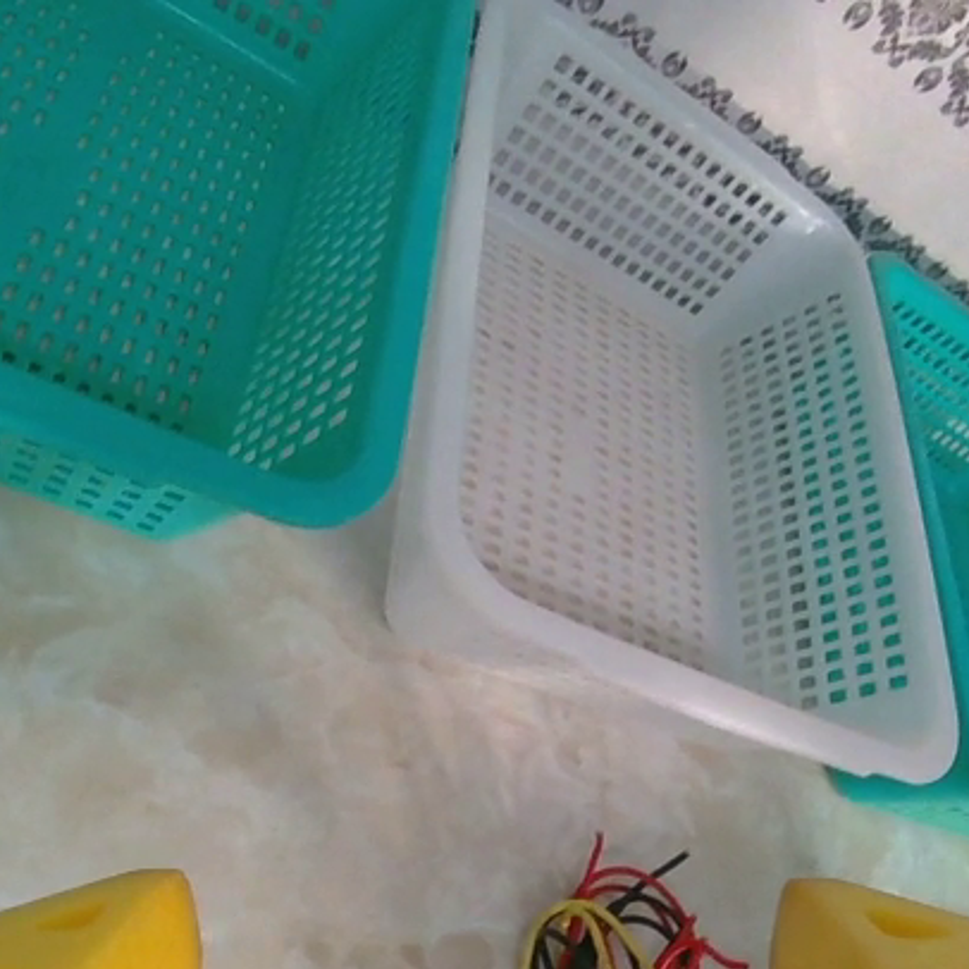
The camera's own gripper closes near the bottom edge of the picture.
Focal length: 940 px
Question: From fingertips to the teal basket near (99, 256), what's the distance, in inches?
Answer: About 14.0 inches.

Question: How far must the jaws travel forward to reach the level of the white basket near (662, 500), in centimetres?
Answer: About 40.6 centimetres.

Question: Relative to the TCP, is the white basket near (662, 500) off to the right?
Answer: Yes.

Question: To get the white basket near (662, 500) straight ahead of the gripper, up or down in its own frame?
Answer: Down.

